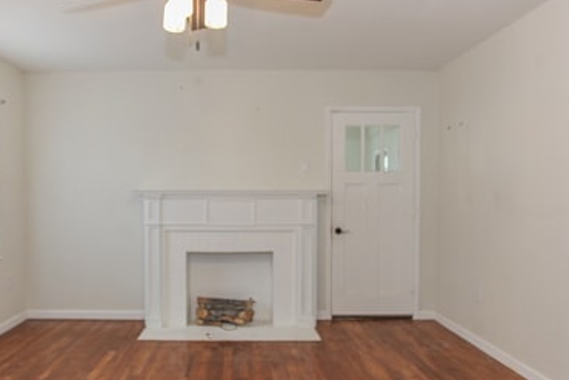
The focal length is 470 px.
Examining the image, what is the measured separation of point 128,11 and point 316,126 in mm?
2268

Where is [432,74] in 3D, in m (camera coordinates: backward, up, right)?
(-5.01, 1.16, 1.47)

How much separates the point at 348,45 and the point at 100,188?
2.71m

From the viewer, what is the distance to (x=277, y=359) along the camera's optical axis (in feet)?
11.9

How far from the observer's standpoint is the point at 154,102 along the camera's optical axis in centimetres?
470

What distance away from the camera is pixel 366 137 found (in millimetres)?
4969

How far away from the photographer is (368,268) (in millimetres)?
4920

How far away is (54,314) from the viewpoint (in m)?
4.54

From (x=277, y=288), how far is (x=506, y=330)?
1.92m

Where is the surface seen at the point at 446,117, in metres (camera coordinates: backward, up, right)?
(-4.81, 0.69, 1.55)

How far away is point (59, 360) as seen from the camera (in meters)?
3.40

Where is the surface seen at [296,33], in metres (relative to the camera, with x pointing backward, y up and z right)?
(-3.72, 1.20, 0.07)

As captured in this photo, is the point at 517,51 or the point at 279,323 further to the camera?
the point at 279,323

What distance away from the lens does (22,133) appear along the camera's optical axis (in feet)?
14.8

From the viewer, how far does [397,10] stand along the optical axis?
11.0 feet

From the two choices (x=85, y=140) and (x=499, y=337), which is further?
(x=85, y=140)

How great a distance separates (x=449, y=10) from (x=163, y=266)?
10.2 feet

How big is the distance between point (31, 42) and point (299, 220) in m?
2.77

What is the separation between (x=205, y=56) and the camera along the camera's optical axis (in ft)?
14.0

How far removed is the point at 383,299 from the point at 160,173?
103 inches

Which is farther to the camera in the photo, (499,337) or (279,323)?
(279,323)
